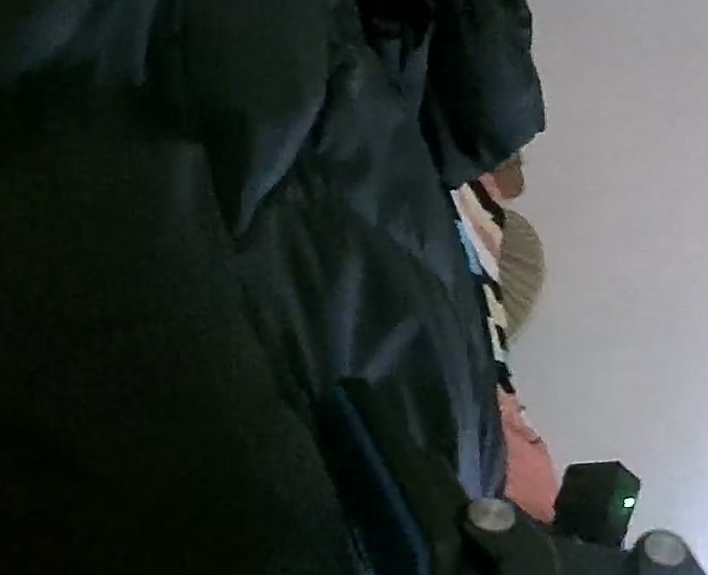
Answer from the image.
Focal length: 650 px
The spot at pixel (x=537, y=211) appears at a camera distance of 127.9cm.
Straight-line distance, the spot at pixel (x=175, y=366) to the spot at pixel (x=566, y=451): 113.2cm.
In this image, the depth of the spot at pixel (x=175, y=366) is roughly 8.8cm.
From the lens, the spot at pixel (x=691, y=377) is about 105.9cm away.
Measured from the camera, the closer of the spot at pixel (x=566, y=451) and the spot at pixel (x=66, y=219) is the spot at pixel (x=66, y=219).
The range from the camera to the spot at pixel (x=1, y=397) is 7.6cm.
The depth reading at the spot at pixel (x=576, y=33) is 138.2cm.
